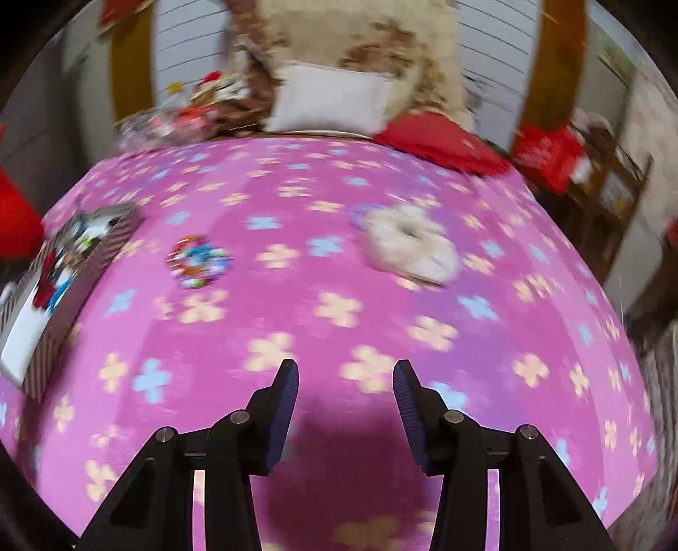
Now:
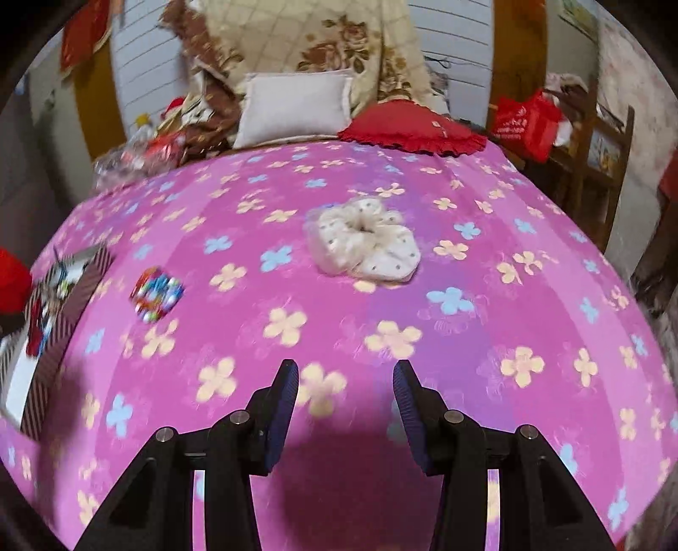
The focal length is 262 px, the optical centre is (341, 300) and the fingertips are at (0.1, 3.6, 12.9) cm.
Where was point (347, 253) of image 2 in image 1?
[395, 253]
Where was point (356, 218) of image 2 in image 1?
[403, 222]
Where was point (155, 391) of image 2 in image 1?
[197, 359]
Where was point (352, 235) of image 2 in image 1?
[400, 237]
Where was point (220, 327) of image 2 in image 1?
[271, 303]
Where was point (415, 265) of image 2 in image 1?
[451, 272]
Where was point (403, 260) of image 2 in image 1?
[443, 267]
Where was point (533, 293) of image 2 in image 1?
[542, 312]
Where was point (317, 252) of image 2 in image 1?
[366, 247]
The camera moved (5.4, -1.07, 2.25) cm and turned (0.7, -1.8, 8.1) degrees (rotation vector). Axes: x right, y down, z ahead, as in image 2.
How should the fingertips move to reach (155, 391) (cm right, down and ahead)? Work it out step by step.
Same point in image 1: (197, 359)
Lens distortion: too large to triangulate
Depth by eye ≈ 17.4 cm
Right of the camera ≈ -16.1 cm
Down from the camera ≈ 7.9 cm
Offset = (right, down, depth) - fingertips = (-16.1, 7.9, 17.4) - (0.1, 3.6, 12.9) = (-16.2, 4.3, 4.5) cm
If I closed now, would that point be between the fingertips? no
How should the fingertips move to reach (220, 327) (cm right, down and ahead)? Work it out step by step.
Same point in image 1: (271, 303)
Lens distortion: too large to triangulate
Depth by eye ≈ 21.9 cm
Right of the camera ≈ -11.0 cm
Down from the camera ≈ 2.4 cm
Offset = (right, down, depth) - fingertips = (-11.0, 2.4, 21.9) - (0.1, 3.6, 12.9) = (-11.1, -1.2, 9.0) cm
If I closed now, would that point be between the fingertips? no
